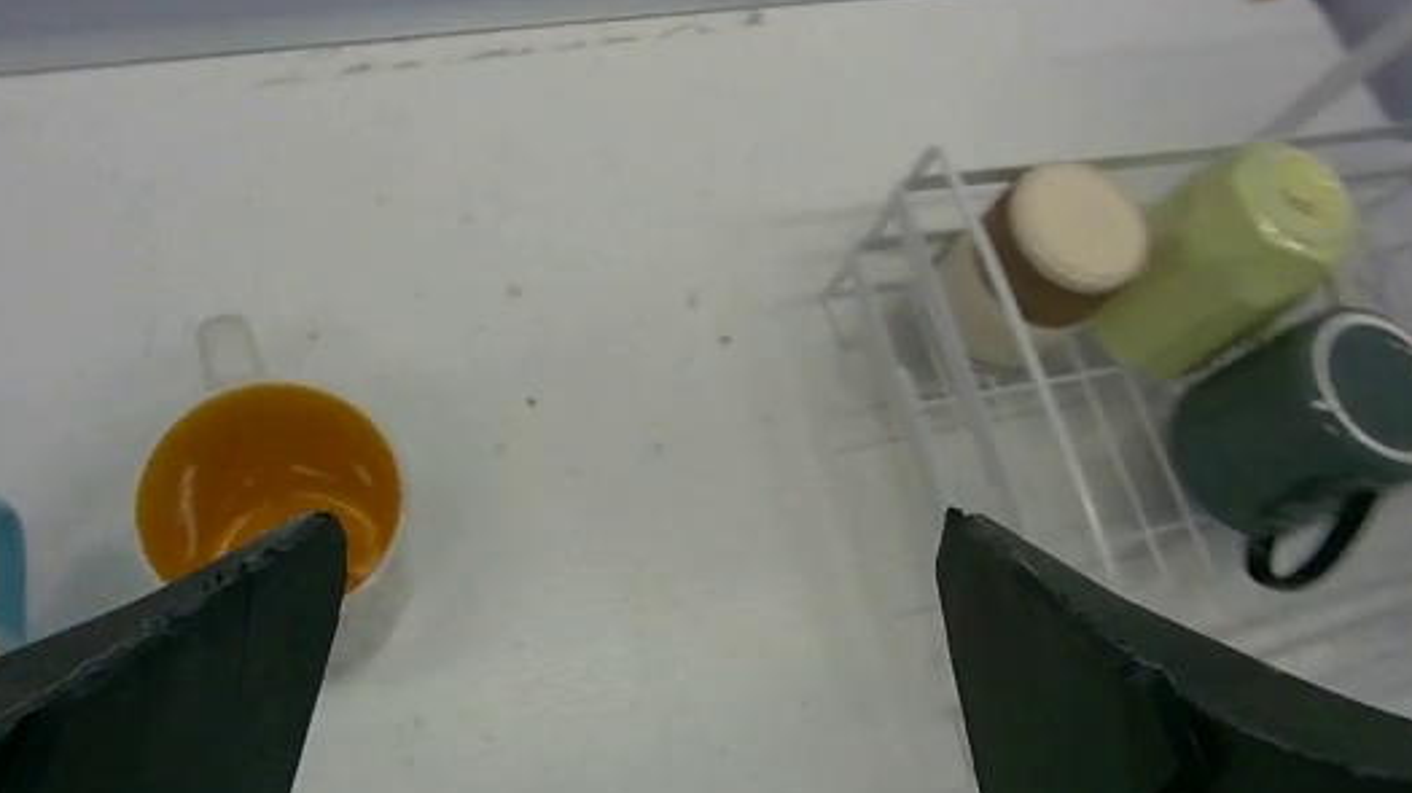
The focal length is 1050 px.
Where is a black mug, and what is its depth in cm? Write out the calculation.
Position in the image: (1332, 415)
Edges: (1254, 350), (1372, 507)
Size in pixels = √((1372 - 1254)² + (507 - 350)²) = 196 px
Real size ≈ 8.3 cm
Depth = focal length × real size / size in pixels = 1050 × 8.3 / 196 = 44.5 cm
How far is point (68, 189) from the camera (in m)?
0.485
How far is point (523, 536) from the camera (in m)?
0.474
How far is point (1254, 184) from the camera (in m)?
0.447
